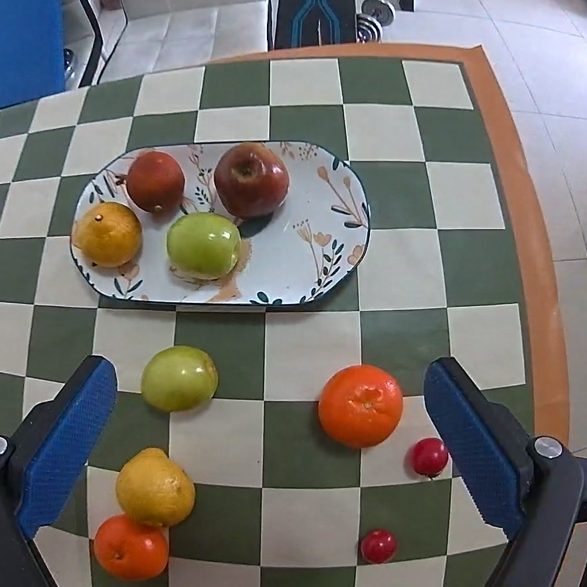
Relative to the green apple near (179, 379), is steering to the right a move toward or away from it? away from
Listing them right to left as the camera sees them, which should I name first, the red apple near (252, 180) or the lemon near (154, 487)? the red apple
Should the operator aim the camera further right or left to push the lemon near (154, 487) out of the frame sooner? right
